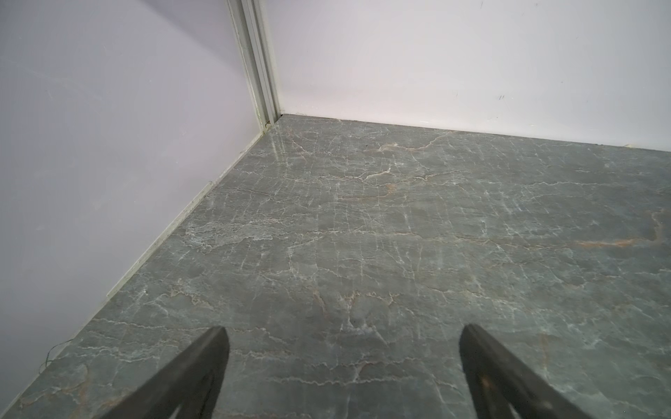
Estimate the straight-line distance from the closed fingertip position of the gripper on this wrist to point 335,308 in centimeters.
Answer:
10.3

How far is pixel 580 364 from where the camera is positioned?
16.0 cm

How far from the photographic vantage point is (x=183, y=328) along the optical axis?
7.36 inches

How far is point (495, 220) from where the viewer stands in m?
0.249

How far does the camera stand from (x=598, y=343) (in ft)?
0.551

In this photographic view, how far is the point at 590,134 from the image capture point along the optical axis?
1.162ft

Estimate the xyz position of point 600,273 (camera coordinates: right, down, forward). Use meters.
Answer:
(0.227, 0.055, 0.204)

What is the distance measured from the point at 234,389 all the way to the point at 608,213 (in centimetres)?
38.4

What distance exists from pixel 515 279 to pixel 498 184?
0.415ft

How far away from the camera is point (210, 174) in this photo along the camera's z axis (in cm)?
36.1

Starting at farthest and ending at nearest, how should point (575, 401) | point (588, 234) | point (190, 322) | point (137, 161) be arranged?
point (137, 161) > point (588, 234) > point (190, 322) > point (575, 401)

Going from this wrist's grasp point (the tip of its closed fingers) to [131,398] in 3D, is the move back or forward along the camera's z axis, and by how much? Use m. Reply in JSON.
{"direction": "back", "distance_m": 0.034}

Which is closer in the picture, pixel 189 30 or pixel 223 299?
pixel 223 299

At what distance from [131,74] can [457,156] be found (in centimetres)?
39.8

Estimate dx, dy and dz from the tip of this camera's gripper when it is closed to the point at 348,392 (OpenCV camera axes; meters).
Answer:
(0.007, 0.064, 0.061)

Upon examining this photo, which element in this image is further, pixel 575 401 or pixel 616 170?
pixel 616 170

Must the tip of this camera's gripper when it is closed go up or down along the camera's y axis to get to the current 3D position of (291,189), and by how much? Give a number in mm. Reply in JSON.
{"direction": "up", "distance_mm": 71}

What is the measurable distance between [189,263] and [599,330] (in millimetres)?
344

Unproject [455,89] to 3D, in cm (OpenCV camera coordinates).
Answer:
(18.4, -17.3, 37.3)

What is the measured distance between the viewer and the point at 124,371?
0.554 feet

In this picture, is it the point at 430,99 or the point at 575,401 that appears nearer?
the point at 575,401

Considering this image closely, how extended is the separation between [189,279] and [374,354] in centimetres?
17.5

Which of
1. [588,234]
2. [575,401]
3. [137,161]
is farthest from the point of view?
[137,161]

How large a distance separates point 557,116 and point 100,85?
57.6 cm

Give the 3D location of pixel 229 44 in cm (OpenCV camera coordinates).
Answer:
(-17.1, -23.4, 36.2)

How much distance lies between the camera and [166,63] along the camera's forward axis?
0.277 metres

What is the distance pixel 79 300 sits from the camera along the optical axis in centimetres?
22.8
